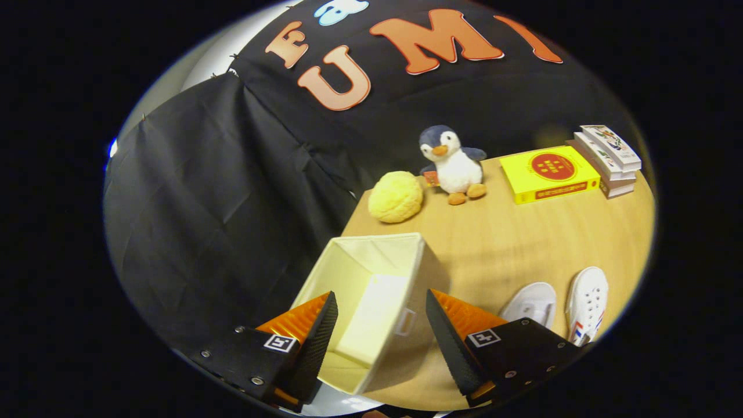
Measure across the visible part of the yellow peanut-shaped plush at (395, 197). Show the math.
Physical size: about 14.4 cm
Edges: (369, 197), (422, 197)
Size in pixels = 422 - 369 = 53 px
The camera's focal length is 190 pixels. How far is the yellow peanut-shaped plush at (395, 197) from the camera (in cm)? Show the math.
Distance = focal length * physical size / size in pixels = 190 * 14.4 / 53 = 51.6 cm
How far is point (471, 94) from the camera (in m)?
0.420
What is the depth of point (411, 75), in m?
0.440
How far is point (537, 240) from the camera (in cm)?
27.4
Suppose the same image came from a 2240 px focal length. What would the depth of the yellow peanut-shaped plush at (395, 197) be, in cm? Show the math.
Distance = focal length * physical size / size in pixels = 2240 * 14.4 / 53 = 608.6 cm
